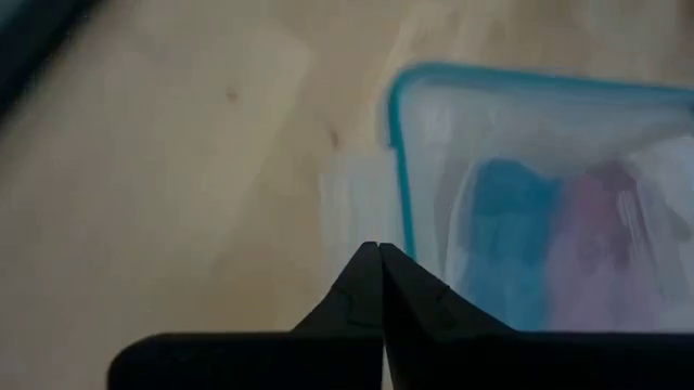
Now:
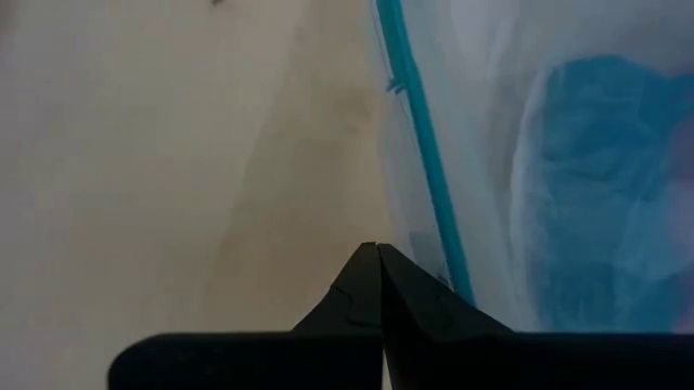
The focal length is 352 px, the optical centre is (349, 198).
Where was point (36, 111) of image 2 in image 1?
[192, 151]
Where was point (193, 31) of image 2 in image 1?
[297, 114]
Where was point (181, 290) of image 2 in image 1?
[267, 285]
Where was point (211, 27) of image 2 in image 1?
[308, 113]
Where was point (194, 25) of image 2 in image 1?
[298, 110]
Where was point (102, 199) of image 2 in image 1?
[224, 215]
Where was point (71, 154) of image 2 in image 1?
[209, 182]
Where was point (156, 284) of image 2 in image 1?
[251, 278]
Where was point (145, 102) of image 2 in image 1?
[261, 155]
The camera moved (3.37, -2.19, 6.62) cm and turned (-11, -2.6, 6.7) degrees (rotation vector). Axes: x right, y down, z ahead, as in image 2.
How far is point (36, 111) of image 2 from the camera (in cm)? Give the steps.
Same point in image 1: (192, 151)
Lens distortion: small
Without the rotation = (192, 151) rotated by (11, 2.6, -6.7) degrees = (197, 100)
Disparity in x = 197 - 36 = 161 px
Pixels from centre = 197 - 349 = -152 px
Depth = (focal length * move right - pixels from centre * move ahead) / disparity = (352 * 3.37 - (-152) * 6.62) / 161 = (1186.24 - (-1006.24)) / 161 = 2192.48 / 161 = 13.6 cm
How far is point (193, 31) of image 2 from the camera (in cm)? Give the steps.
Same point in image 1: (297, 114)
Lens distortion: small
Without the rotation = (297, 114) rotated by (11, 2.6, -6.7) degrees = (296, 45)
Disparity in x = 296 - 193 = 103 px
Pixels from centre = 296 - 349 = -53 px
Depth = (focal length * move right - pixels from centre * move ahead) / disparity = (352 * 3.37 - (-53) * 6.62) / 103 = (1186.24 - (-350.86)) / 103 = 1537.1 / 103 = 14.9 cm
